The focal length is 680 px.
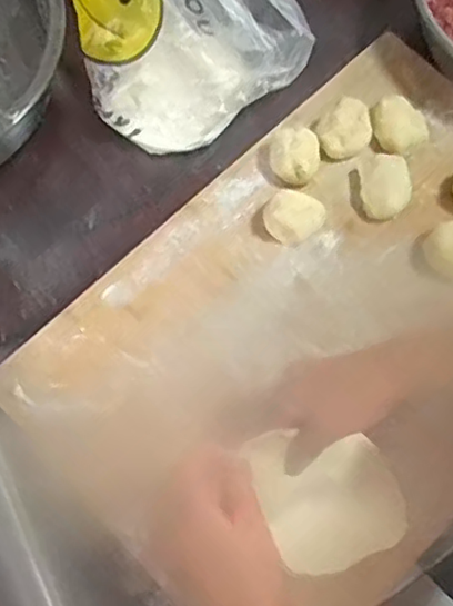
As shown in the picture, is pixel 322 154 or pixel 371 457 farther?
pixel 322 154

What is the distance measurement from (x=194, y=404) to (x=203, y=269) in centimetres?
11.8

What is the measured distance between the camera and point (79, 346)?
57.7cm

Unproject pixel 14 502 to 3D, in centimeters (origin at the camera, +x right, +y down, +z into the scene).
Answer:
(-16.8, 15.9, 53.7)

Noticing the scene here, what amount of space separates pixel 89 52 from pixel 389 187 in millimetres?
277

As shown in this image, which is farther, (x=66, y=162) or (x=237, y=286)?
(x=66, y=162)

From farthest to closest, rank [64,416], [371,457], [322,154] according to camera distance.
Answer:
[322,154]
[64,416]
[371,457]

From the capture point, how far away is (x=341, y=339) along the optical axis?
1.858ft

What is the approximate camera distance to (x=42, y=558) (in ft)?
1.72

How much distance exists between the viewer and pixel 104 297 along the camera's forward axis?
59.6 centimetres

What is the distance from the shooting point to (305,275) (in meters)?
0.59

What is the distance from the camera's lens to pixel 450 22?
26.17 inches

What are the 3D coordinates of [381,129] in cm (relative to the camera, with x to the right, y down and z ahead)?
(13.9, -15.2, 61.9)

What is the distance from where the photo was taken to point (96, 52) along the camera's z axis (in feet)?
1.98

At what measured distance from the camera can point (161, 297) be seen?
0.59 metres

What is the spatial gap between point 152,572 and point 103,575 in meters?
0.04

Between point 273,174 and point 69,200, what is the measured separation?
0.19 metres

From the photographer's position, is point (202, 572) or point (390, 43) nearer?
point (202, 572)

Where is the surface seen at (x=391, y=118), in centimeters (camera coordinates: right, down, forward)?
(14.6, -16.0, 61.2)

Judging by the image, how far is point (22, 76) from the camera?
692mm

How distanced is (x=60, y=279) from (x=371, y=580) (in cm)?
37.3

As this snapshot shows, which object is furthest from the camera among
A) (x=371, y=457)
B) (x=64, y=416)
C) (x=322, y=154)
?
(x=322, y=154)

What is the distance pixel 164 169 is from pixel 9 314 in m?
0.20
